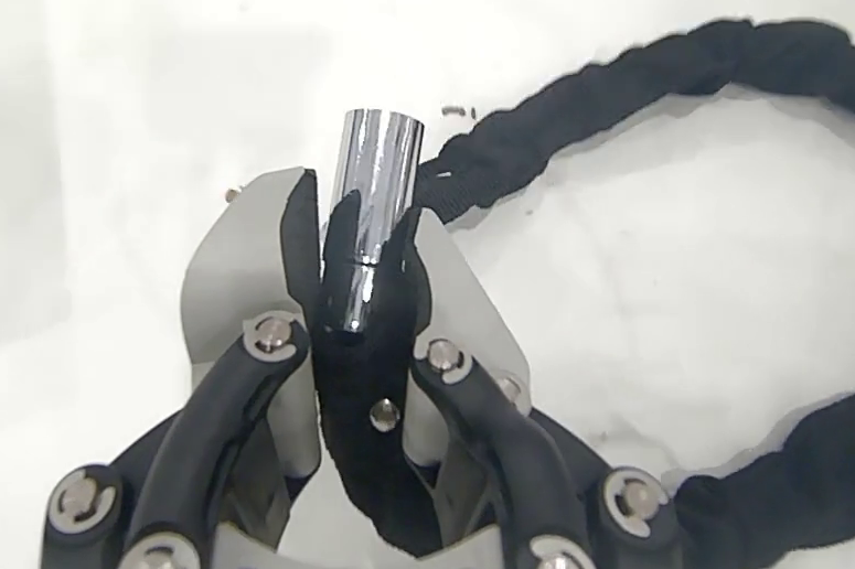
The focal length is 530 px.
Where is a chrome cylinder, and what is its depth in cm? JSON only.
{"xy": [378, 157], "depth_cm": 12.3}
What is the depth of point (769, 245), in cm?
16.4
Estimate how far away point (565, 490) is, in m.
0.069
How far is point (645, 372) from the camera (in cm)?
15.5
